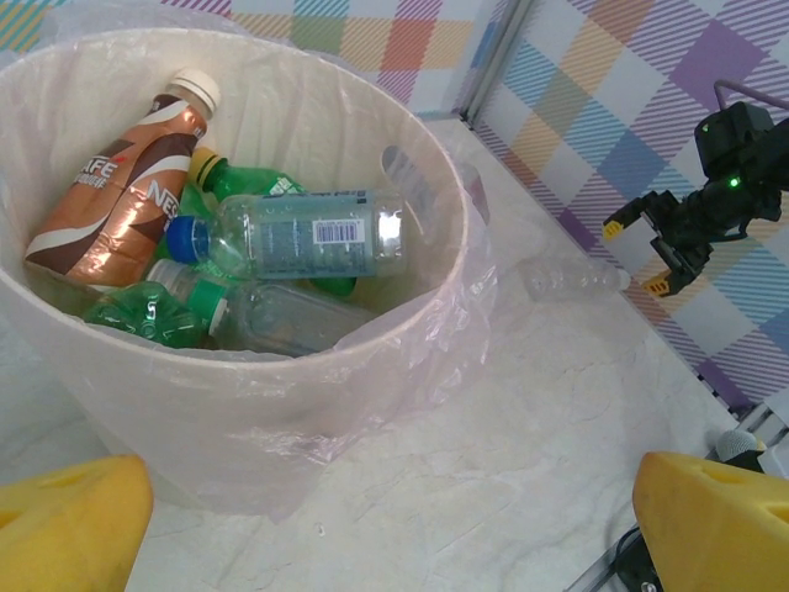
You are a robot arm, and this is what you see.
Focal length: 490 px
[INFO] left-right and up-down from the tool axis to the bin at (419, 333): right by 1.5 cm and down by 4.2 cm
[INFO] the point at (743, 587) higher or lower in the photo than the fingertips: lower
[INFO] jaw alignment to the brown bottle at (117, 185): left by 15.9 cm and up by 0.8 cm
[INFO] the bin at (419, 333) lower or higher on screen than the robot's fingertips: higher
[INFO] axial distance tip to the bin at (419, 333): 12.8 cm
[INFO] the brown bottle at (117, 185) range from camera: 28.3 cm
